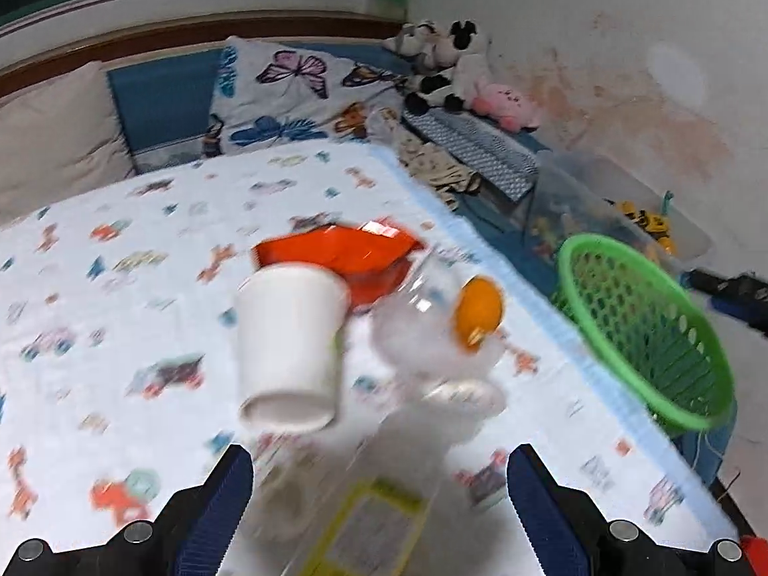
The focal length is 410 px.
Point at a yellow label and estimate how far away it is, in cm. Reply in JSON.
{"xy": [357, 561], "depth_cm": 14.8}
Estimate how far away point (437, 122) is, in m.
1.160
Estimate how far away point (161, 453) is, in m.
0.215
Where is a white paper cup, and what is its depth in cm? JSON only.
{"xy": [291, 307], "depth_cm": 22.9}
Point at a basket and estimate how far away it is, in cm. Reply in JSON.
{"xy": [637, 319], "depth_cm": 48.5}
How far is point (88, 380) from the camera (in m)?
0.235
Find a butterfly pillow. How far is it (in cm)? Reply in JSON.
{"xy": [272, 95], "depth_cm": 94.4}
